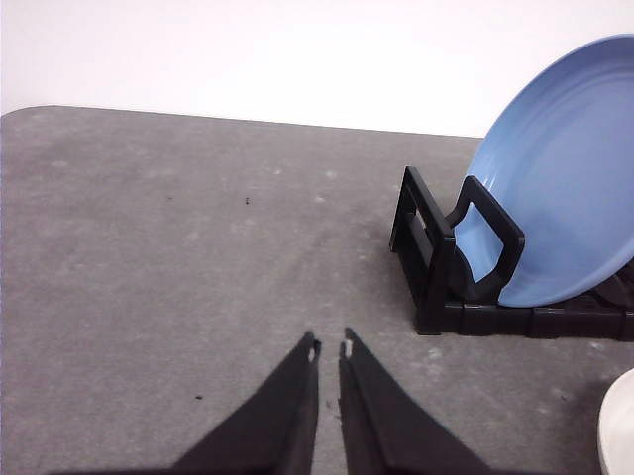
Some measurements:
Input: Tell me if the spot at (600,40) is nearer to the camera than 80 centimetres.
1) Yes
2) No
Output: 1) Yes
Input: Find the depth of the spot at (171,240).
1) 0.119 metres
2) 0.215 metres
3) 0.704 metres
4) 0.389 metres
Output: 4) 0.389 metres
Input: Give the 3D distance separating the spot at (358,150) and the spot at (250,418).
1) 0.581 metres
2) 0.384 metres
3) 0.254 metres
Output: 1) 0.581 metres
